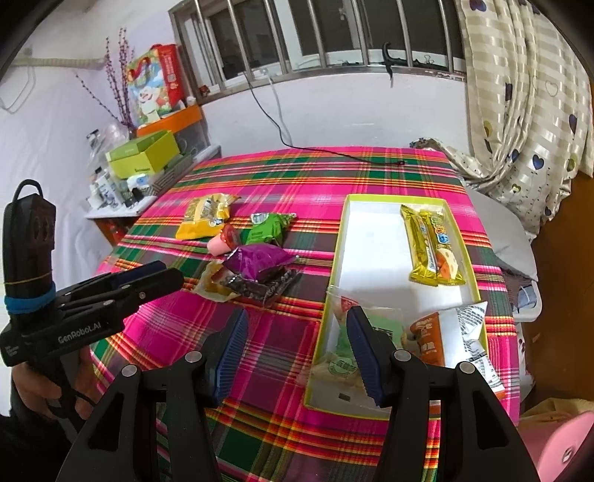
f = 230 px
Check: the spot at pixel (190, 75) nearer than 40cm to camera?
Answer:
No
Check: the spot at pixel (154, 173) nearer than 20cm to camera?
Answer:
No
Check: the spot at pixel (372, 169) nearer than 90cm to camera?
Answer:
Yes
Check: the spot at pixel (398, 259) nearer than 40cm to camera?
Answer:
Yes
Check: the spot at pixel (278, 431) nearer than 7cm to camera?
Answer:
No
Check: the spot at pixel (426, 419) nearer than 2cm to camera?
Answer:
No
